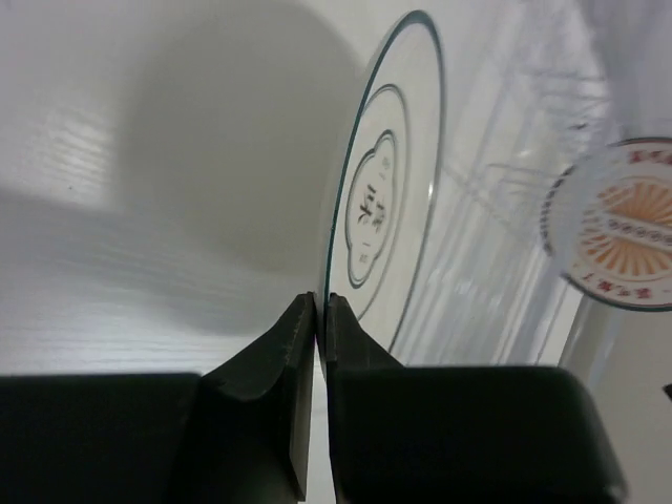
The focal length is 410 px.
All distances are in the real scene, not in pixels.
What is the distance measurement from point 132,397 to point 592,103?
2.239 ft

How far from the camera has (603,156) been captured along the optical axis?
0.463 meters

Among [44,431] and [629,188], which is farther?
[629,188]

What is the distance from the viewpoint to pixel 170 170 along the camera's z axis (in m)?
0.184

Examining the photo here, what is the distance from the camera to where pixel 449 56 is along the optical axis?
30.8 cm

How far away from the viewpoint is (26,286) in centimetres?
15.6

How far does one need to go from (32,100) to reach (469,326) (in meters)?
0.432

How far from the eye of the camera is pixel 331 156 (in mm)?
249

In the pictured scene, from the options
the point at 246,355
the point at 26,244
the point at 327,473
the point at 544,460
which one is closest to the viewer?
the point at 544,460

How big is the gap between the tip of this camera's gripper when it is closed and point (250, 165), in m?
0.098

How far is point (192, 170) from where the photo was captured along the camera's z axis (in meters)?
0.191

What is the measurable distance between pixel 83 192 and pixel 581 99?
22.81 inches

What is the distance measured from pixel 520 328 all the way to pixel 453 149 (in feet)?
1.167

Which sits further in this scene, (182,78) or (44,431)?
(182,78)

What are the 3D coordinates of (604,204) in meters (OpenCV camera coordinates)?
(0.296, -0.054, 0.457)

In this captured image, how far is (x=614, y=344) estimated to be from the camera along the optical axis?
956 millimetres

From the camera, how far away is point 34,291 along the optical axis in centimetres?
15.8

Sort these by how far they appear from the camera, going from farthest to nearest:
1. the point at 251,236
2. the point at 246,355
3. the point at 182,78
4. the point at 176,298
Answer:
1. the point at 251,236
2. the point at 176,298
3. the point at 182,78
4. the point at 246,355

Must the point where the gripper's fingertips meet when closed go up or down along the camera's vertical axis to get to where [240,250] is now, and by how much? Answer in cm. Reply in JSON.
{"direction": "up", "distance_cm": 2.0}

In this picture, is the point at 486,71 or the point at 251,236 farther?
the point at 486,71

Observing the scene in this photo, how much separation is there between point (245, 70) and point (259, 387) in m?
0.173

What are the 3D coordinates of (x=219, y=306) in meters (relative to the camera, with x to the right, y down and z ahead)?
(-0.064, 0.029, 0.220)

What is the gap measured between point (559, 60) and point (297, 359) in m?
0.498

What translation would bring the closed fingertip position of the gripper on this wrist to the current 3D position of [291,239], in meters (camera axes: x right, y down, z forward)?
(-0.022, -0.026, 0.095)

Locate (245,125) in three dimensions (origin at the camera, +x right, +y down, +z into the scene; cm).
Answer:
(-4.7, -6.3, 20.4)

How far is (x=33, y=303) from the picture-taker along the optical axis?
0.159m

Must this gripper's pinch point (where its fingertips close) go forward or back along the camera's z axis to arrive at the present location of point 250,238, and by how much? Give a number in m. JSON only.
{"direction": "forward", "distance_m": 0.074}
